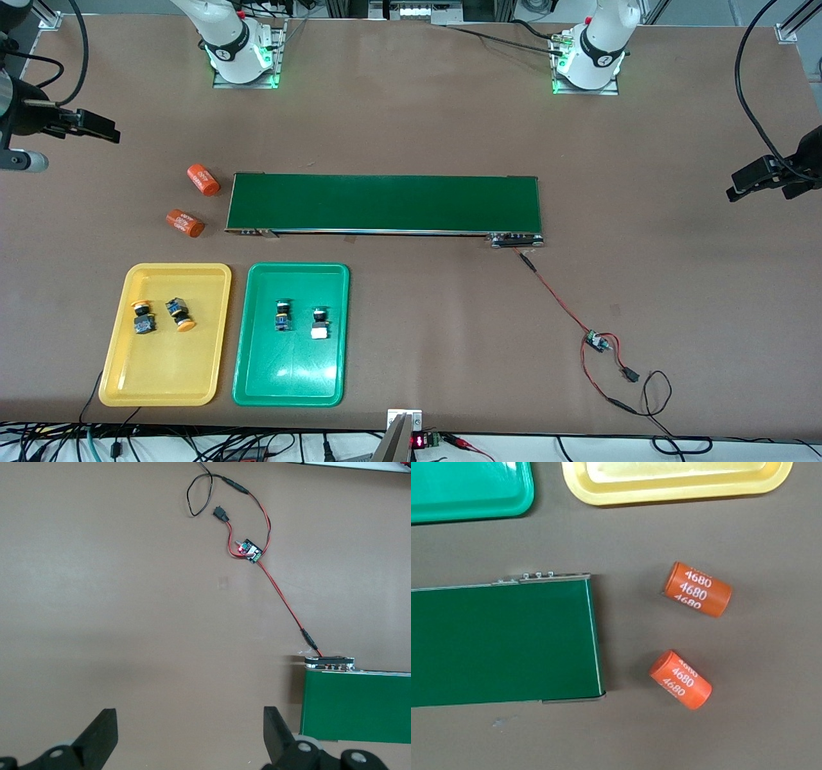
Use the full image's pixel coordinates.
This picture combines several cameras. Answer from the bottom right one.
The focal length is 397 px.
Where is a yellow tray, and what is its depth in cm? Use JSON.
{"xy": [675, 494], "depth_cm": 46.5}
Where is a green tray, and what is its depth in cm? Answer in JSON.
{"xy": [440, 515], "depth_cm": 46.9}
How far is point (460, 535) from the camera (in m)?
0.50
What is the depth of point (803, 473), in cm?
47.8
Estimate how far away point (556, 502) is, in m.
0.49
